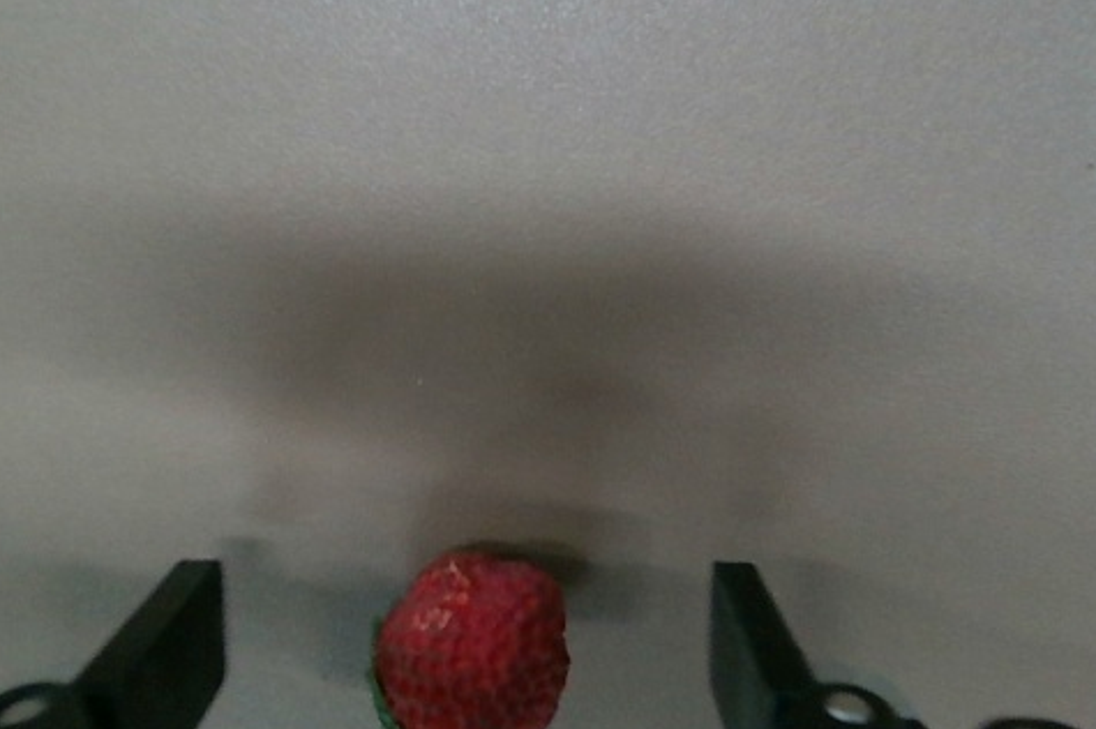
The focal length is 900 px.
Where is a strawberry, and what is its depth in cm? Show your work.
Location: (467, 649)
Endpoints: (374, 656), (566, 656)
Apparent span = 566 - 374 = 192 px
Actual span ~ 3.0 cm
Depth = focal length * actual span / apparent span = 900 * 3.0 / 192 = 14.1 cm
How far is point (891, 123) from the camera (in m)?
0.144
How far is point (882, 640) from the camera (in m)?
0.160
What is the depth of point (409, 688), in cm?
13.4
